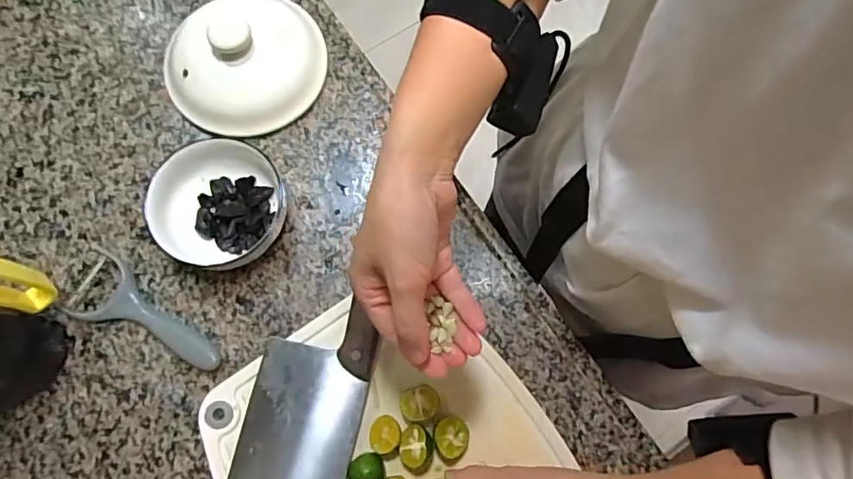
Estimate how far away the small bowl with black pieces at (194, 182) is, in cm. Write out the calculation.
Edges: (144, 205), (287, 205)
Real span ≈ 12.6 cm
Span in pixels = 287 - 144 = 143 px
Focal length ≈ 540 px
Distance from the camera = focal length × real span / span in pixels = 540 × 12.6 / 143 = 47.6 cm
